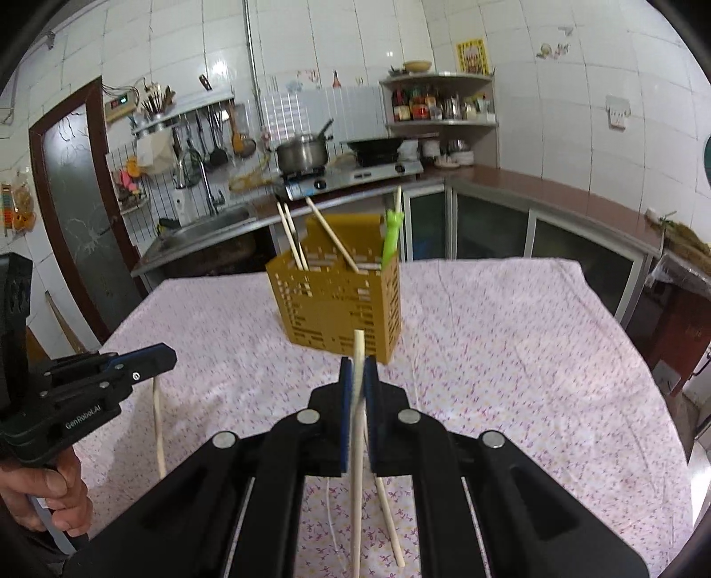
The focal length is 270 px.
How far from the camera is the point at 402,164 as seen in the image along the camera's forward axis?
49.10 inches

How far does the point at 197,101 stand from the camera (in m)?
0.987

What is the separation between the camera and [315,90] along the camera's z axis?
4.276 feet

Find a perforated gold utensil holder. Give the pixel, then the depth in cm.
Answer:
(337,306), 32.0 cm

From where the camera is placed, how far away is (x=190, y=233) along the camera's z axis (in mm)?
1071

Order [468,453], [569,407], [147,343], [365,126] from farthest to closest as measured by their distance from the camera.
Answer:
[365,126], [147,343], [569,407], [468,453]

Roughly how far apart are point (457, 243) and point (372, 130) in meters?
0.933

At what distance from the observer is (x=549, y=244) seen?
904 millimetres

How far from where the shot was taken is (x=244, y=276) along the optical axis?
0.600 metres

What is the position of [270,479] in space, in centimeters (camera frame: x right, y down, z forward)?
(-2.0, 4.4, 5.1)

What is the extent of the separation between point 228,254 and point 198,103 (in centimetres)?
86.2

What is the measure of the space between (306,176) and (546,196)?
3.551 ft

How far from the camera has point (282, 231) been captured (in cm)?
107.4

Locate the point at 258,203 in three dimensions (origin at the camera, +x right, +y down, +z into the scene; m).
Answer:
(-0.503, -0.461, 1.299)

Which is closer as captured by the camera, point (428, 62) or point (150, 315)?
point (150, 315)

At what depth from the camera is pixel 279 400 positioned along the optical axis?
308mm

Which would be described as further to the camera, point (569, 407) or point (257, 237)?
point (257, 237)

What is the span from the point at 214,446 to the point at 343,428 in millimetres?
39
